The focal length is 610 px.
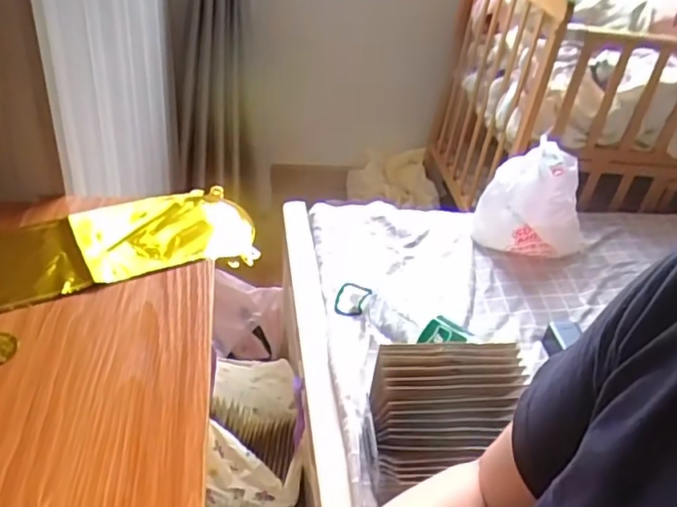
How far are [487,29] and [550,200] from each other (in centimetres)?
51.0

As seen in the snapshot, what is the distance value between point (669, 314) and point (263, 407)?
1.08 meters

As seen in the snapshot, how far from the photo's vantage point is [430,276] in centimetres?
116.3

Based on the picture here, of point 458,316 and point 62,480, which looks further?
point 458,316

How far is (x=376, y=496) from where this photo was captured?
78.9cm

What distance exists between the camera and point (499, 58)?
1489 mm

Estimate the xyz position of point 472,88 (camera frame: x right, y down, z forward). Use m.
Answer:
(0.364, -0.446, 1.656)

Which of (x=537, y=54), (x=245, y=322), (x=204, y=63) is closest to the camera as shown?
(x=537, y=54)

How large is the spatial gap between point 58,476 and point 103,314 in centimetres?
16.7

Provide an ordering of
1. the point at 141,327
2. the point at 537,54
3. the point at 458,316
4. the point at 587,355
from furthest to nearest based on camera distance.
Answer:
the point at 537,54 → the point at 458,316 → the point at 141,327 → the point at 587,355

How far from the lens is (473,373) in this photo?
78.9cm

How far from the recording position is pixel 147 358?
50.3 centimetres

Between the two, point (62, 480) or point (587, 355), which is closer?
point (587, 355)

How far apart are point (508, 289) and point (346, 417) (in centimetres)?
46.6

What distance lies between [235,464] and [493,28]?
3.759 ft

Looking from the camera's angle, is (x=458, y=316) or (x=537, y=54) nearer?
(x=458, y=316)

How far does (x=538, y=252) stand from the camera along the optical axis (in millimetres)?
1261

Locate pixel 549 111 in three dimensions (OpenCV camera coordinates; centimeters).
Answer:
(47.0, -31.7, 136.0)

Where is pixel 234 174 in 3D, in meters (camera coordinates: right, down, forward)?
(-0.385, -0.293, 2.265)

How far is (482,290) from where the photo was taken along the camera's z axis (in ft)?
3.81

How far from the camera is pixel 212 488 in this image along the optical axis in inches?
41.84

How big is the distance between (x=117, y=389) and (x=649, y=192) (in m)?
1.38

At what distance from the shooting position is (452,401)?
2.499ft
